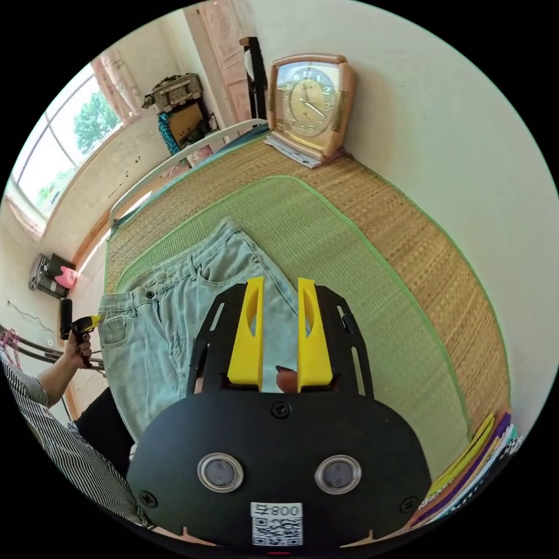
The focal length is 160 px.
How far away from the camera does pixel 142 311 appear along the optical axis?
0.284m

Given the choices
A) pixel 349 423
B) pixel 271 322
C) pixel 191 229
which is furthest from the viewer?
pixel 191 229

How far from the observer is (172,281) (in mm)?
304

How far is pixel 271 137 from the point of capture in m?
0.456

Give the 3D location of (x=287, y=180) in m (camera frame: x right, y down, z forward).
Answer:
(0.014, -0.271, 0.378)

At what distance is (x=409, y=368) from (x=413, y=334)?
6.1 centimetres

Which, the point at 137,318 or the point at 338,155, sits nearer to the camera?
the point at 137,318

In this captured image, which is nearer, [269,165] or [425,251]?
[425,251]

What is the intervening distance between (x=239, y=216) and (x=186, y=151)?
269mm

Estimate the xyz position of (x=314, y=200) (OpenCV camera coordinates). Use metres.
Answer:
(0.076, -0.192, 0.343)

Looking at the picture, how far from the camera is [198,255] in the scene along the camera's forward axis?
0.320 metres

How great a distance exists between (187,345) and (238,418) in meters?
0.275

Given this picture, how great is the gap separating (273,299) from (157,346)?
26.2cm

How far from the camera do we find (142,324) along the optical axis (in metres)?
0.277

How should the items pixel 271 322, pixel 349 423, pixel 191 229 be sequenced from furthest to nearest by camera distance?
pixel 191 229
pixel 271 322
pixel 349 423

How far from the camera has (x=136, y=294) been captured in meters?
0.292

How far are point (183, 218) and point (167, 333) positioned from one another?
30.3cm

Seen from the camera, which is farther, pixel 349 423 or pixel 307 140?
pixel 307 140

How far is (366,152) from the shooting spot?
0.332 metres

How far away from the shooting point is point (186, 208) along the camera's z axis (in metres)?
0.390

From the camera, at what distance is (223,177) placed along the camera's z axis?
417 millimetres

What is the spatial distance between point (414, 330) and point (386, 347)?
6.5 cm

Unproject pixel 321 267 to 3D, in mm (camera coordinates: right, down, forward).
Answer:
(72, -29, 286)
